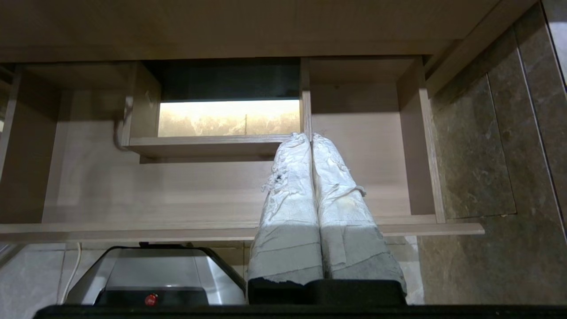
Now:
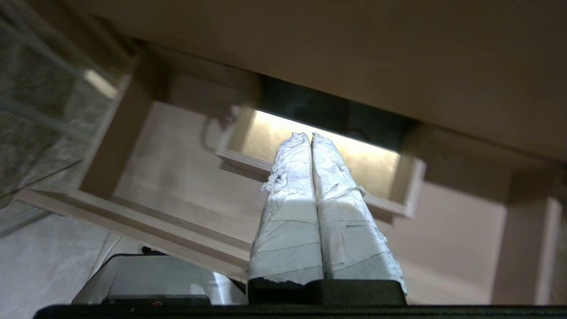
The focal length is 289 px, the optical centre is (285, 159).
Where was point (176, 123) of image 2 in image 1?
[85, 136]
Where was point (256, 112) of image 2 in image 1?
[161, 104]
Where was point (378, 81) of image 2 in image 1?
[228, 26]
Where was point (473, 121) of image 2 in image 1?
[324, 39]
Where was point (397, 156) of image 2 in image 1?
[298, 102]
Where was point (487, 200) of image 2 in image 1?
[383, 112]
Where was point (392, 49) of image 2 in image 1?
out of view
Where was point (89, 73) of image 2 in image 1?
out of view
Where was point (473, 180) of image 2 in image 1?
[367, 99]
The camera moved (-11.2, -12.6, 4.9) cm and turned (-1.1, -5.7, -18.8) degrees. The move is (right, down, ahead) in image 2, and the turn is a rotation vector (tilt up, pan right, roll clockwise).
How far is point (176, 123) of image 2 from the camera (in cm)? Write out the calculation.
In image 1: (85, 136)
Lens distortion: small
Corrected for the turn = (85, 136) rotated by (1.1, 5.7, 18.8) degrees = (141, 77)
Disparity in y = 77 - 123 = -46 px
Pixels from centre = 77 - 159 = -82 px
Depth = (focal length × move down - pixels from centre × move ahead) / disparity = (289 × (-12.6) - (-82) × 4.9) / (-46) = (-3641.4 - (-401.8)) / (-46) = -3239.6 / (-46) = 70.4 cm
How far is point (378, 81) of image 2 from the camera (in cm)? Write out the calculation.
In image 1: (228, 26)
Lens distortion: small
Corrected for the turn = (228, 26) rotated by (1.1, 5.7, 18.8) degrees = (303, 14)
Disparity in x = 303 - 378 = -75 px
Pixels from centre = 303 - 285 = 18 px
Depth = (focal length × move right - pixels from centre × move ahead) / disparity = (289 × (-11.2) - 18 × 4.9) / (-75) = (-3236.8 - 88.2) / (-75) = -3325 / (-75) = 44.3 cm
